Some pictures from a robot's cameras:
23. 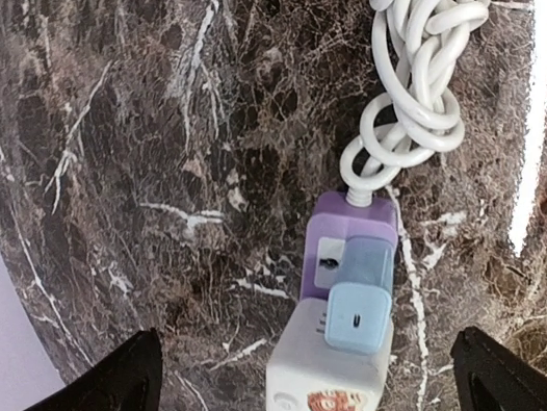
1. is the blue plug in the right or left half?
Right
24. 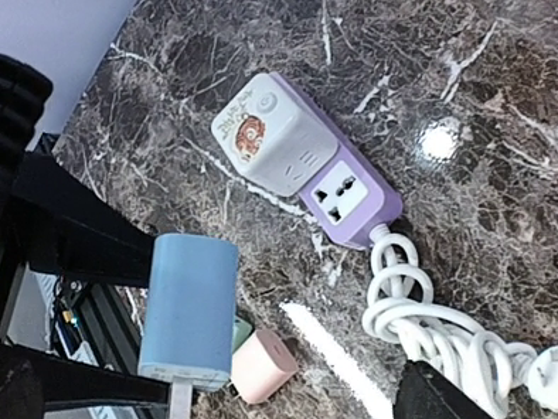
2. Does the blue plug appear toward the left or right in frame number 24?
Left
